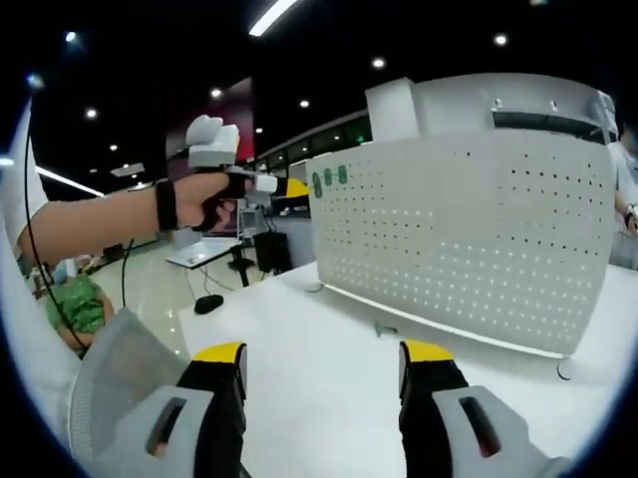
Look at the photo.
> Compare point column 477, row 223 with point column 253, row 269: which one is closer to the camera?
point column 477, row 223
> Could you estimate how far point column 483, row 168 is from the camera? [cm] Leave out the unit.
24.0
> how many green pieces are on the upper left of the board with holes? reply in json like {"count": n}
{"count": 3}
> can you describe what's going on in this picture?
it's a fisheye view of an indoor space with a dark ceiling and lots of small lights, where a pale board full of holes stands on a white surface. on the left someone's arm reaches toward the board with a handheld device that has a yellow tip. the camera's own gripper fingers show at the bottom, and there are other people near the edges.
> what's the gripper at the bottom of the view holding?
nothing, it's open and empty
